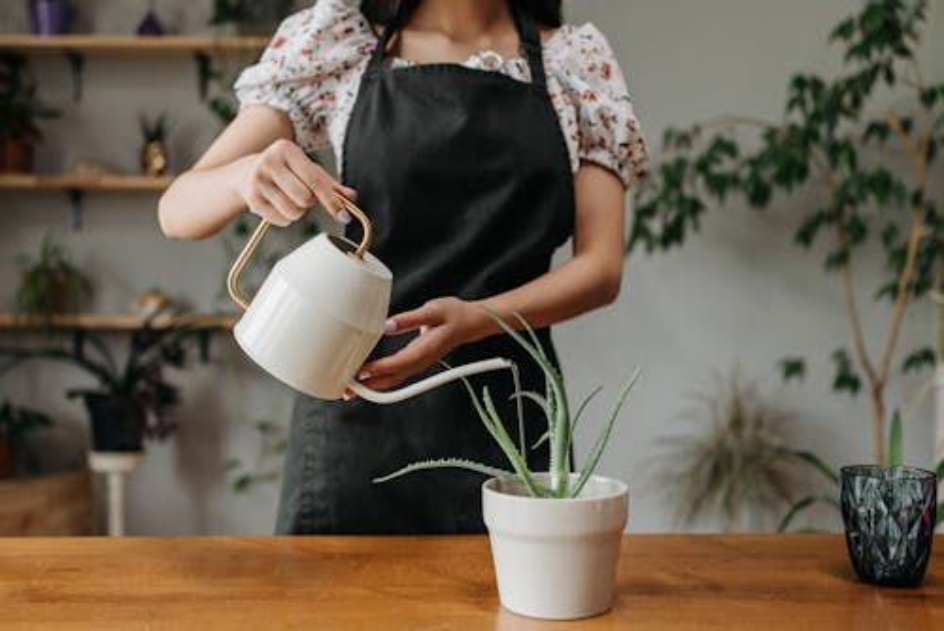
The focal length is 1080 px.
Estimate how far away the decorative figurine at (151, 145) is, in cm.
341.6
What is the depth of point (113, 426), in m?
3.281
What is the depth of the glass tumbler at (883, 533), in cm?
103.2
